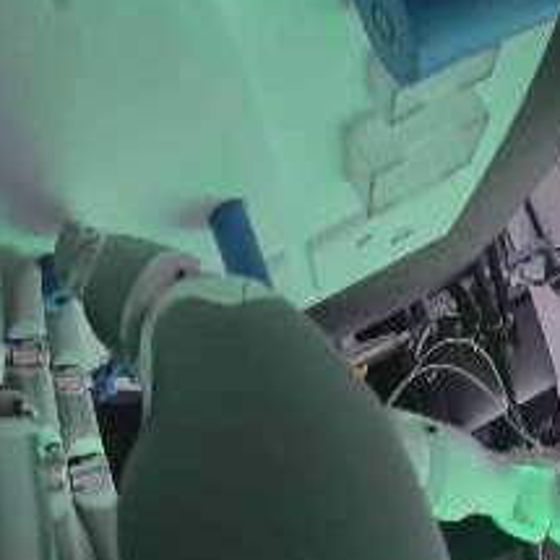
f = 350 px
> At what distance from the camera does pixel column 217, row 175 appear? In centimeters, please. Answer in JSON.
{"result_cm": 14.9}
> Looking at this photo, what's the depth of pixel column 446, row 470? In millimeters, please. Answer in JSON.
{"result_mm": 442}
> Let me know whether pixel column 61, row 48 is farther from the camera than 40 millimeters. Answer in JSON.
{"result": true}
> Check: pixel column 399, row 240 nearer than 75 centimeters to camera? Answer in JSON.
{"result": true}
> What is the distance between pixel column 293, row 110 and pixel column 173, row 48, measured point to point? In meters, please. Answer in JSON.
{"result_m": 0.058}
